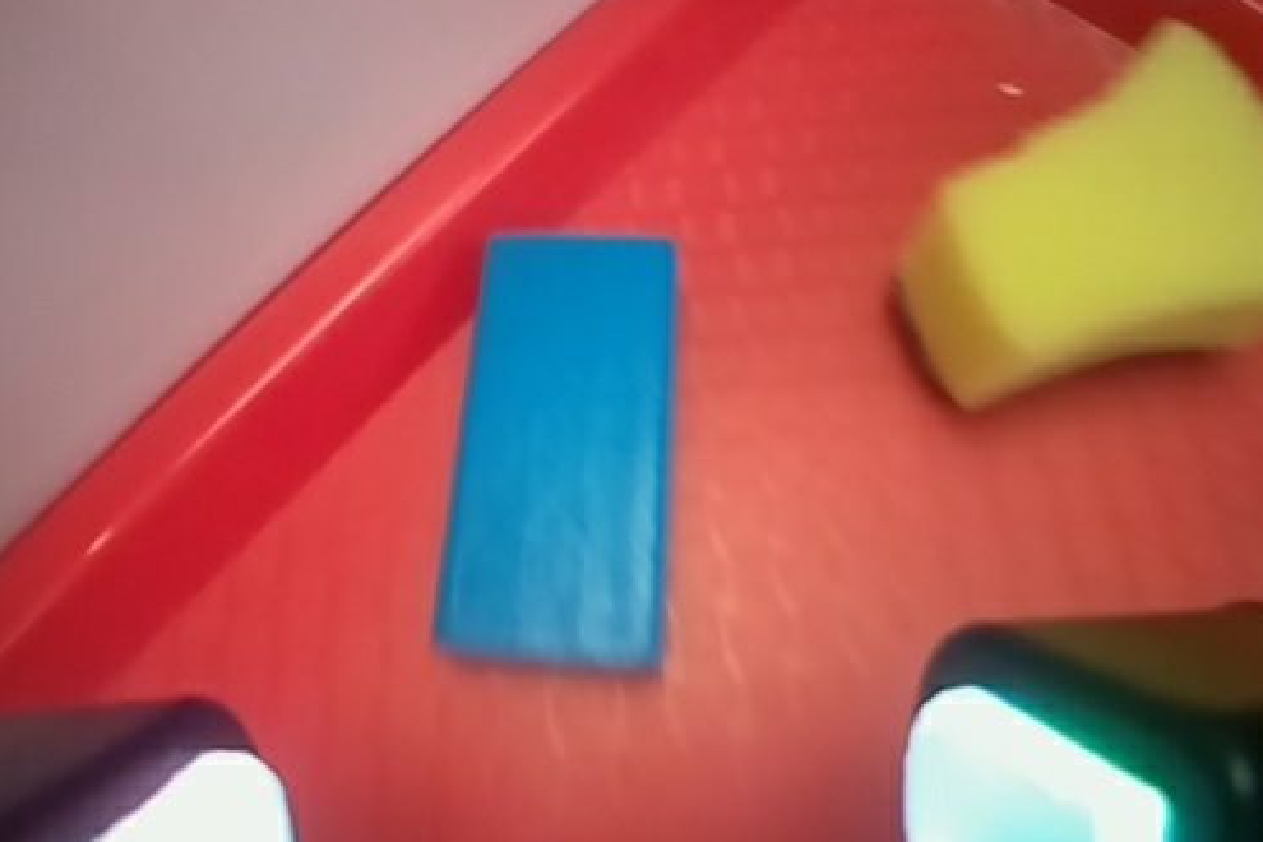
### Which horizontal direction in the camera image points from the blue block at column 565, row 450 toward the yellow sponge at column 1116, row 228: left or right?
Right.

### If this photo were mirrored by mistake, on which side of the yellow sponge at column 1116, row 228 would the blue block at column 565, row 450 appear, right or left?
Right.

